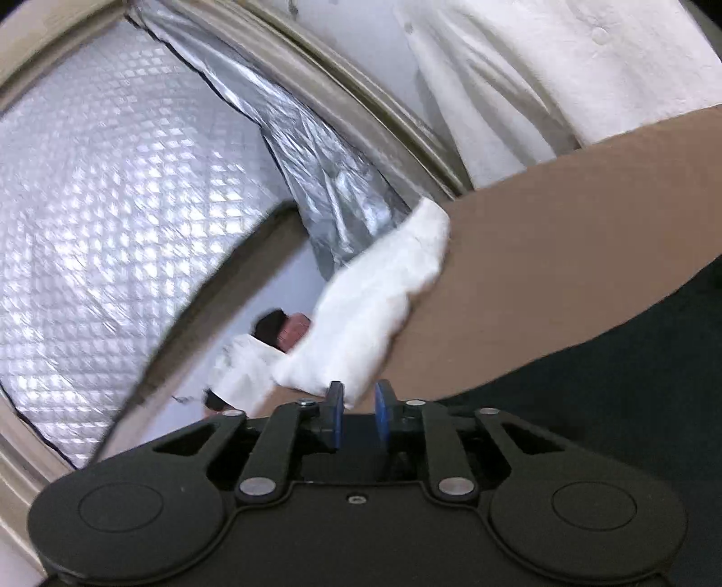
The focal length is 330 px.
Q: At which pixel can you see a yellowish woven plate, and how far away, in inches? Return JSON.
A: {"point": null, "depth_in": null}
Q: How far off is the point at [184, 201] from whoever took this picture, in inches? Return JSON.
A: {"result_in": 37.3}
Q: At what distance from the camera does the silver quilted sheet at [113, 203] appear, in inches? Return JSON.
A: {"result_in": 33.7}
